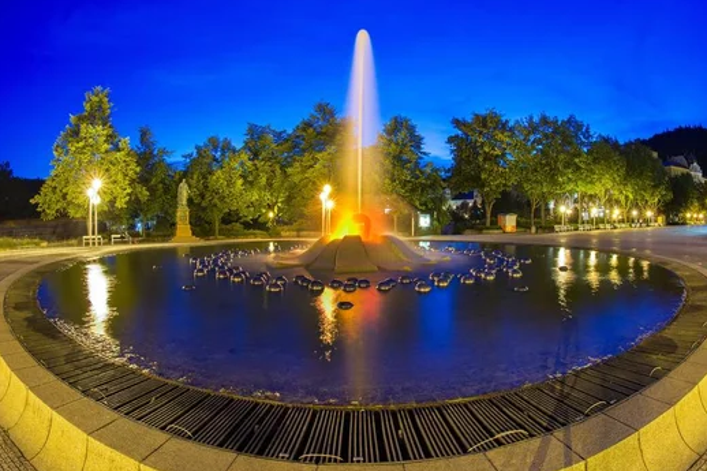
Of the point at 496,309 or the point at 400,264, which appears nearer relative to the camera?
the point at 496,309

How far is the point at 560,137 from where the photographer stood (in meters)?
50.7

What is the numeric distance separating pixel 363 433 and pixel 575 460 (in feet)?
6.62

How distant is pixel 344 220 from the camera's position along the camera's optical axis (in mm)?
21362

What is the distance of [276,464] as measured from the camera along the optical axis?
374 centimetres

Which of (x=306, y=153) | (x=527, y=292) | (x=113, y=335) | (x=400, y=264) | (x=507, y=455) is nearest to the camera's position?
(x=507, y=455)

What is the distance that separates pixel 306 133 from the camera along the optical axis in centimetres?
4935

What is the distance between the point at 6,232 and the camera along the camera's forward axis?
48.2 meters

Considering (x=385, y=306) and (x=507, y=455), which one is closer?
(x=507, y=455)

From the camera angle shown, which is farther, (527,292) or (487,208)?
(487,208)

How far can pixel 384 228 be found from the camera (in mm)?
46988

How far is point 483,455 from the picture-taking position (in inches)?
149

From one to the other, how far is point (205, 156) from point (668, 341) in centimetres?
4673

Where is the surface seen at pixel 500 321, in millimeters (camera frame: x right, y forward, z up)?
(3034, 9304, -1769)

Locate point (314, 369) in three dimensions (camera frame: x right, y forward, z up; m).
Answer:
(-0.55, 6.66, -1.93)

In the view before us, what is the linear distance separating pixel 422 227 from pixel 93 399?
146 feet

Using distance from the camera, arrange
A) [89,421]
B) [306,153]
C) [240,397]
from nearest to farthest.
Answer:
[89,421], [240,397], [306,153]

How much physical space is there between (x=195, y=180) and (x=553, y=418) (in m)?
45.4

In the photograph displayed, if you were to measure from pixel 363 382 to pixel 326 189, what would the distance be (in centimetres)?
3372

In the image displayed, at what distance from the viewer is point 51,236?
4737 centimetres

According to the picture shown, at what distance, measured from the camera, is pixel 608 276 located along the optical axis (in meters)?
15.7

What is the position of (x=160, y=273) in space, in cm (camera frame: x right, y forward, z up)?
(-735, 1784, -145)

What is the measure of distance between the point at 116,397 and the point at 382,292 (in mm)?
8117
